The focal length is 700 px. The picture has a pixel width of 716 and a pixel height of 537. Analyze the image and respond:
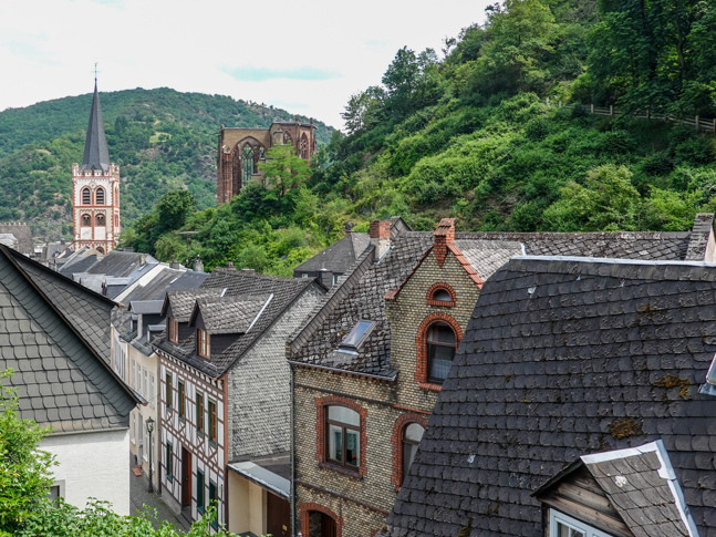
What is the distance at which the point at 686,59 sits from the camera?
1877 inches

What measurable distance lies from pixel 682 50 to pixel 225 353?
39479 millimetres

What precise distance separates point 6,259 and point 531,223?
37636 mm

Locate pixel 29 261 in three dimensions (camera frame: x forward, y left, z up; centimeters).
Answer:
(1292, 629, 13)

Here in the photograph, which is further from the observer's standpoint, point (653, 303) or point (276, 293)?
point (276, 293)

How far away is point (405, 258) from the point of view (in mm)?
19597

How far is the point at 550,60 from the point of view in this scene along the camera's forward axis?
70.4m

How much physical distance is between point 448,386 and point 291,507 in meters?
11.3

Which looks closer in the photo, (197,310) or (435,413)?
(435,413)

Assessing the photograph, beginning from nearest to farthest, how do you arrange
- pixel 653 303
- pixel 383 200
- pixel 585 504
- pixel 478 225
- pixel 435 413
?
pixel 585 504, pixel 653 303, pixel 435 413, pixel 478 225, pixel 383 200

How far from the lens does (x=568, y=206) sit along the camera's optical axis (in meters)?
40.9

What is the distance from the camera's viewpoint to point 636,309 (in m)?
8.02

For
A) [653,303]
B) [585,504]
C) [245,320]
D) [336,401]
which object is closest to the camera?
[585,504]

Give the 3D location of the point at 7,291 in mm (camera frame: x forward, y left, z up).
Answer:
(11356, 5920, -390)

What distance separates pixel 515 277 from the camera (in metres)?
10.0

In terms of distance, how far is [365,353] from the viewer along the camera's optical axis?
58.3 ft

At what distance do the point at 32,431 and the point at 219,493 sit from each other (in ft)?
52.0

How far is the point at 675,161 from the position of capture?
4344 centimetres

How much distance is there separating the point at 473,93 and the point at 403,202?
2121 cm

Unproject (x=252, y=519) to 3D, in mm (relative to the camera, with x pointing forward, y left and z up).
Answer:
(22642, 3481, -8295)

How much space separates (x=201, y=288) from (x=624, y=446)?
27.0 m

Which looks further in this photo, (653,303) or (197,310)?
(197,310)

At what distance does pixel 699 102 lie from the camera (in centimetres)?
4504
